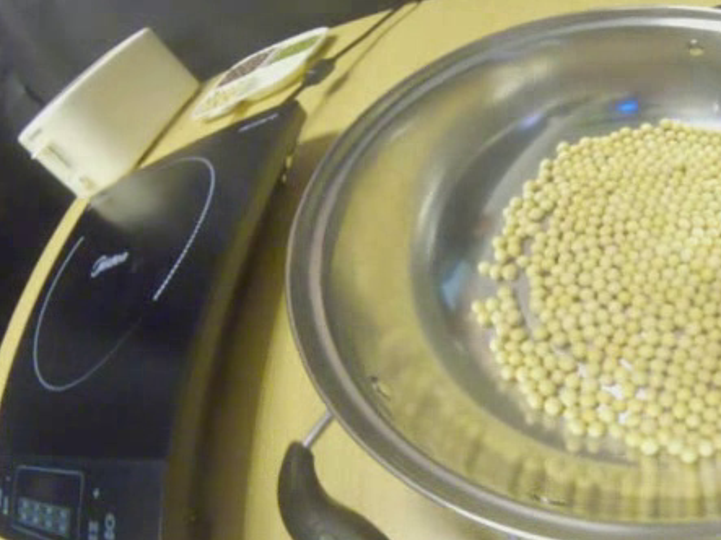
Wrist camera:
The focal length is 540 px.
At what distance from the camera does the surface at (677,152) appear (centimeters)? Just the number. 24
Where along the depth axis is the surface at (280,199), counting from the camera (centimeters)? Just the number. 39
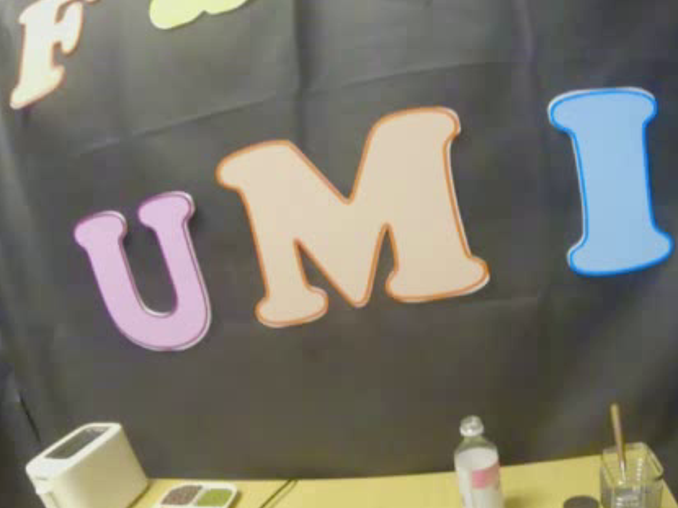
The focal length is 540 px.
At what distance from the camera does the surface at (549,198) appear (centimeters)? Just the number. 75
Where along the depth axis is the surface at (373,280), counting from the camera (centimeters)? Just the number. 83
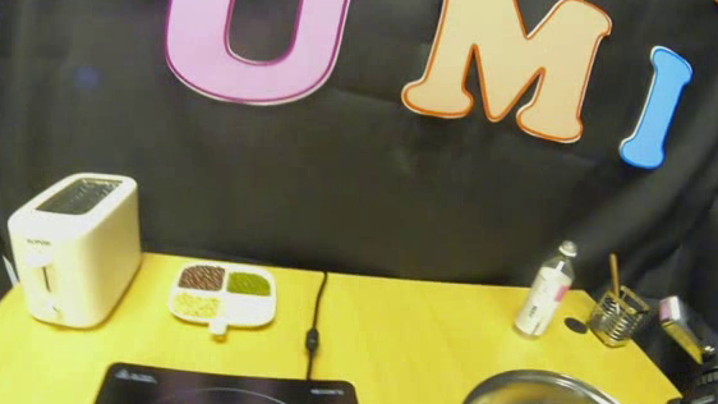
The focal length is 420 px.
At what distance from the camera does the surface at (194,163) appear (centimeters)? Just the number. 59
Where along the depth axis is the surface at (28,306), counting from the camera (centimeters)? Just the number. 38
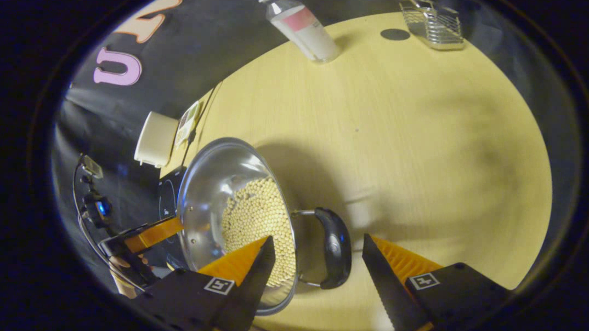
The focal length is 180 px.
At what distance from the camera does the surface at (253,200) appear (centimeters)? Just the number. 27
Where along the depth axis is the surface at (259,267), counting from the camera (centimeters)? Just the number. 10
